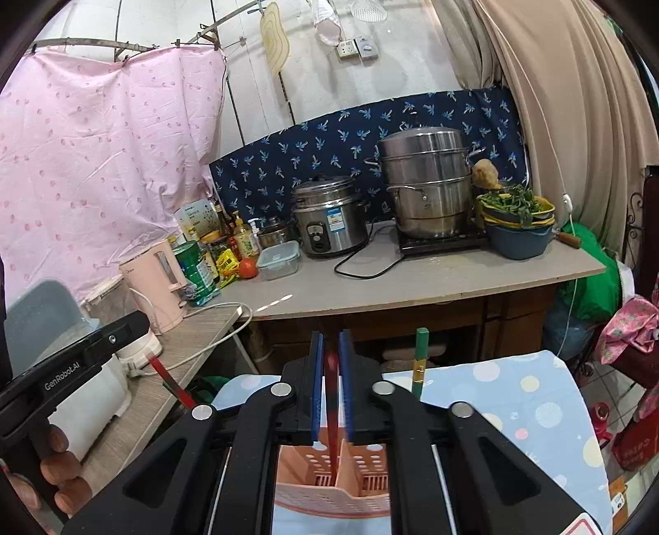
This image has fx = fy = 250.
how about pixel (227, 300), is it farther than 200 cm from the camera
Reply YES or NO.

NO

Distance from camera: which is greater, pixel (249, 93) or pixel (480, 305)?

Pixel (249, 93), by depth.

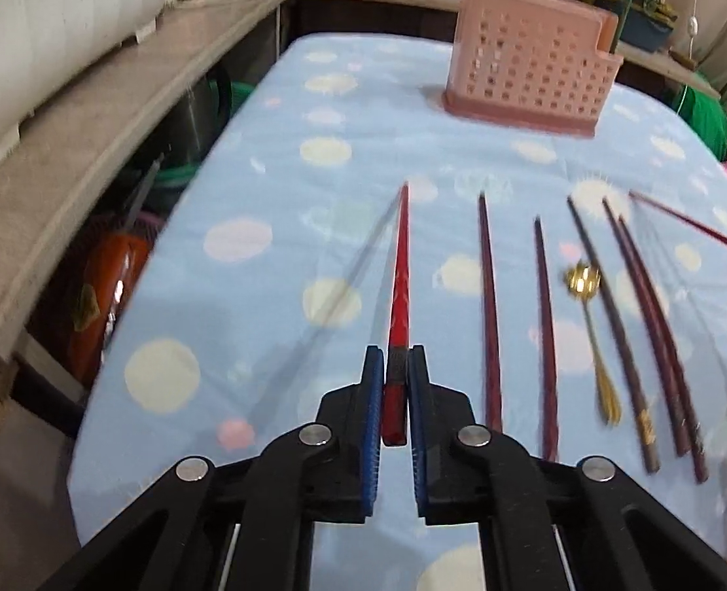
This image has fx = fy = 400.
how about pixel (652, 116), is it farther than 80 cm from the camera
Reply YES or NO.

NO

Distance from camera: which is greater, pixel (220, 399) or pixel (537, 319)?

Pixel (537, 319), by depth.

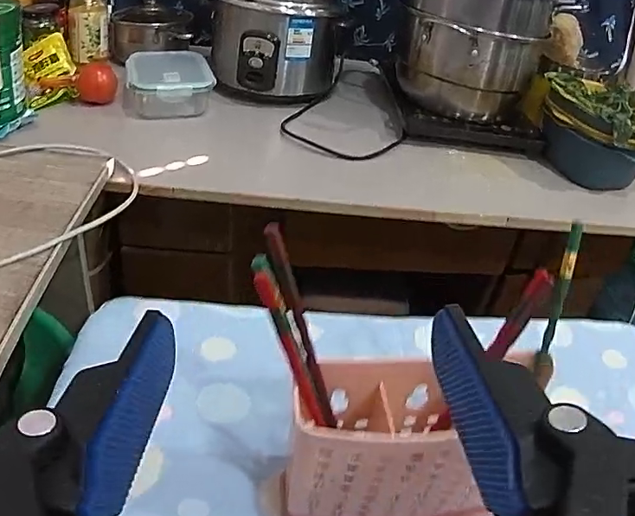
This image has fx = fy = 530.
how about pixel (26, 191), is it farther than 90 cm from the camera
Reply YES or NO.

NO

Distance from camera: which is greater, pixel (48, 239) or pixel (602, 97)?

Pixel (602, 97), by depth.

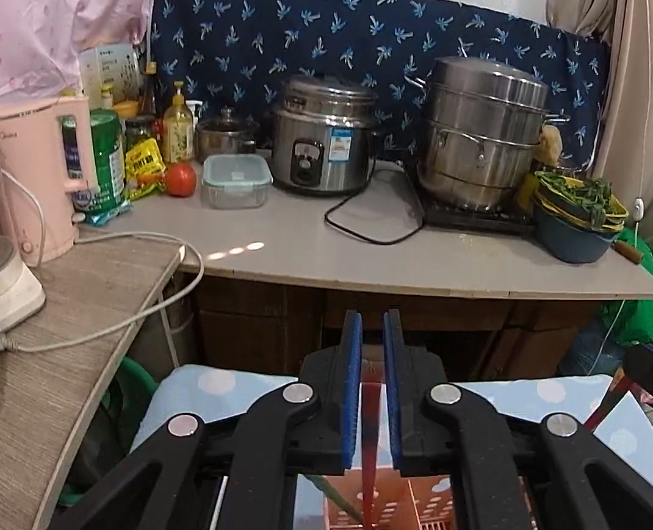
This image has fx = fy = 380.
how about pixel (428, 100), is it farther than 100 cm from the camera
Reply YES or NO.

NO

Distance from camera: which is greater, pixel (470, 157) or pixel (337, 208)?

Pixel (337, 208), by depth.

